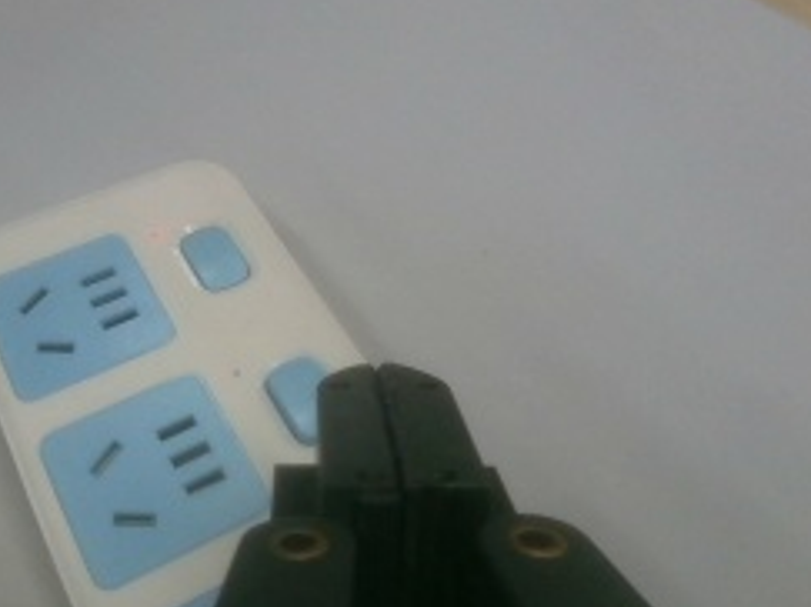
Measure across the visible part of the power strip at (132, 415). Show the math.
True size ~ 6.9 cm
Edges: (18, 460), (345, 334)
Size in the image = sqrt((345 - 18)**2 + (460 - 334)**2) = 350 px
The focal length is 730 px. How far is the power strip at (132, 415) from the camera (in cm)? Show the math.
Distance from the camera = focal length * true size / size in the image = 730 * 6.9 / 350 = 14.4 cm
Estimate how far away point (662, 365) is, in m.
0.188
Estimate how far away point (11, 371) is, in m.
0.146
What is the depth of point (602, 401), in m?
0.181
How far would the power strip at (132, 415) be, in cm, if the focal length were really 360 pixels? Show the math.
Distance from the camera = focal length * true size / size in the image = 360 * 6.9 / 350 = 7.1 cm
